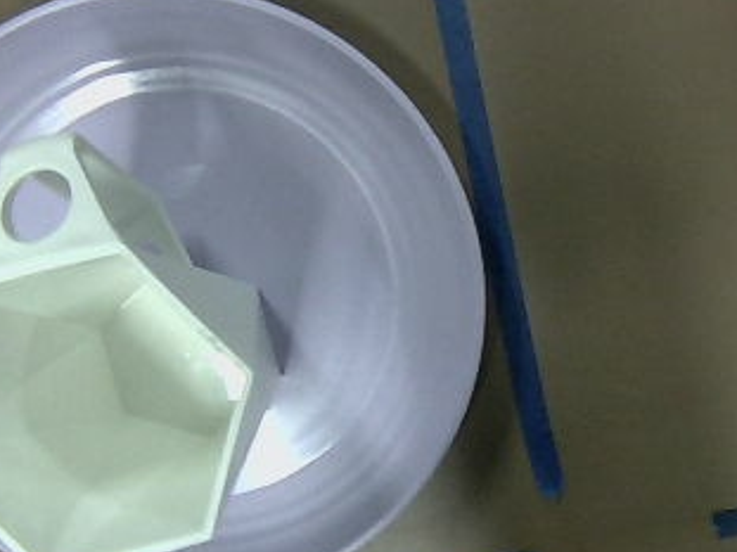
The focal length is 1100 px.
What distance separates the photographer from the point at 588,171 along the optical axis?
1.218 ft

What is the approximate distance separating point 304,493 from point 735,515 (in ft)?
0.51

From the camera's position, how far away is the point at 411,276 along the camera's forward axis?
37.3cm

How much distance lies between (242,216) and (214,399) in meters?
0.06

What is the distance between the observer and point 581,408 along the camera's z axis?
0.38m

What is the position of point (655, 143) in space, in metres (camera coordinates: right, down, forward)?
(0.097, -0.045, 0.368)

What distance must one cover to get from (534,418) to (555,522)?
0.04 meters

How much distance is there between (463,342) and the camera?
0.36 m

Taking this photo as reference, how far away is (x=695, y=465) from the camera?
14.83 inches

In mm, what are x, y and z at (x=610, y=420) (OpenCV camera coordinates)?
(85, 51, 378)

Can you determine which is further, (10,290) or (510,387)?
(510,387)

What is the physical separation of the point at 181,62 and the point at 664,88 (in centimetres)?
16.0

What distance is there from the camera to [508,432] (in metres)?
0.38

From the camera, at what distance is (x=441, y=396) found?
0.37 metres

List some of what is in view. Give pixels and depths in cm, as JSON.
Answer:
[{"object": "cup", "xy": [93, 392], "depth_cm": 37.6}]

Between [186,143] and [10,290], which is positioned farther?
[186,143]

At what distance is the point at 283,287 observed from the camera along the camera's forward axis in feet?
1.25

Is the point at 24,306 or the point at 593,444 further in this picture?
the point at 593,444
